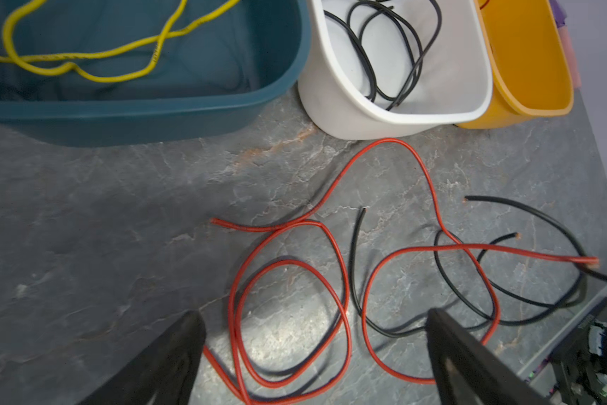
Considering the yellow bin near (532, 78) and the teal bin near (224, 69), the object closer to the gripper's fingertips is the teal bin.
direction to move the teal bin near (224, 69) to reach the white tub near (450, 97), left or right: right
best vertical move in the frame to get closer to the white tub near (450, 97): up
